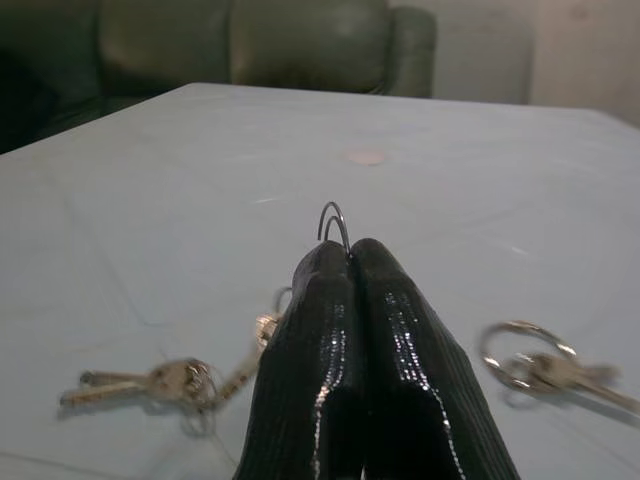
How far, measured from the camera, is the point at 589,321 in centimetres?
19.8

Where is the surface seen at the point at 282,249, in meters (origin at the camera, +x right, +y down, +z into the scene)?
(-0.024, 0.011, 0.258)

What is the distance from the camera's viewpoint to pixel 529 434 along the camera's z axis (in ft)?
0.471

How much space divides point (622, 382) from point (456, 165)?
28.7 centimetres

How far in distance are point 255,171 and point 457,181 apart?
190 millimetres

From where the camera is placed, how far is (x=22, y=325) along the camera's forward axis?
191 mm

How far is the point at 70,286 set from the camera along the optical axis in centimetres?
21.9

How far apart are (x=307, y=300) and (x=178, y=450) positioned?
0.104m

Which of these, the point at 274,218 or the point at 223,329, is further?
the point at 274,218

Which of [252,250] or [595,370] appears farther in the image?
[252,250]

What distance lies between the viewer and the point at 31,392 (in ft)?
0.515

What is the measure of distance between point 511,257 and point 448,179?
0.468ft

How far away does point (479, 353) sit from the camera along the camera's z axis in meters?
0.179

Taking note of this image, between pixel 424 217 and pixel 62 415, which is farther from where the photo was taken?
pixel 424 217

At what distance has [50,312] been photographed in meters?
0.200

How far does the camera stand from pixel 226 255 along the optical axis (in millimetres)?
251

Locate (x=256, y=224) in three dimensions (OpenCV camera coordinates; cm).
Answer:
(-4.5, -0.6, 28.9)
